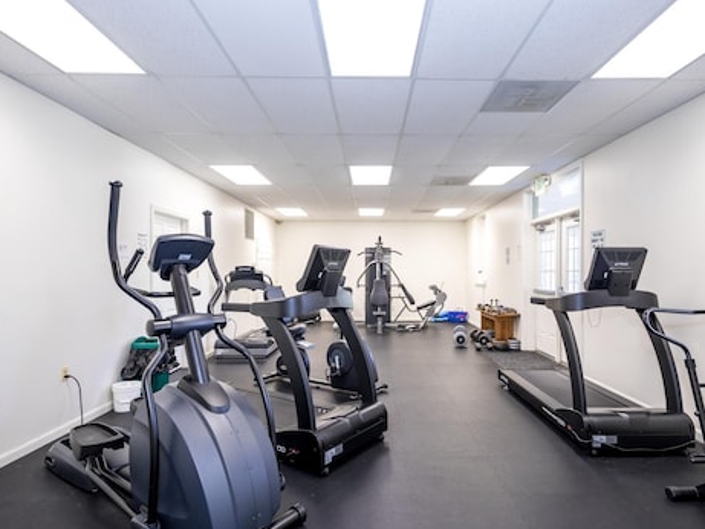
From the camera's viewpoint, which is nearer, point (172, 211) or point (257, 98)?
point (257, 98)

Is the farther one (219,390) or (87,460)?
(87,460)

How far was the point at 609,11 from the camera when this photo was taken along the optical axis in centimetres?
202

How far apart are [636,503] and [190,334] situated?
2.63 meters

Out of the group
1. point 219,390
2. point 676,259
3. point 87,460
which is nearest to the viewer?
point 219,390

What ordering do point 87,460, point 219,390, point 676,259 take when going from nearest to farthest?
point 219,390, point 87,460, point 676,259

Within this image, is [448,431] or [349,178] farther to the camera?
[349,178]

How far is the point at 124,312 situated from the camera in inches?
160

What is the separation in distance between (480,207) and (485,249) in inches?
37.0

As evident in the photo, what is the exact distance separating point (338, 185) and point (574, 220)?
10.4ft

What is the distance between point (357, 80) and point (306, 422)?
2322 mm

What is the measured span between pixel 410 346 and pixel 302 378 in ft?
13.6

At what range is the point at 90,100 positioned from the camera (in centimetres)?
326

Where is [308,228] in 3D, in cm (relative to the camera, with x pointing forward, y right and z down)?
(971, -100, -83)

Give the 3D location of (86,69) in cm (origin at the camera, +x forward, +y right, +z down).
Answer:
(281, -171, -126)

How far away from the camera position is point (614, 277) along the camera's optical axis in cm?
276

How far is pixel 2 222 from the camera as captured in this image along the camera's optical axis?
288 centimetres

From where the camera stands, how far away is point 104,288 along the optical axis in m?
3.81

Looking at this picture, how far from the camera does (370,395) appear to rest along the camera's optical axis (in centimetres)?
321

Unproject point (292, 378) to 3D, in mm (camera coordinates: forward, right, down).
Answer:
(2764, -390, 775)

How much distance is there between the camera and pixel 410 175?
17.1ft

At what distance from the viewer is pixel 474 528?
2.04 m

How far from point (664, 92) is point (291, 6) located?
2.68 m
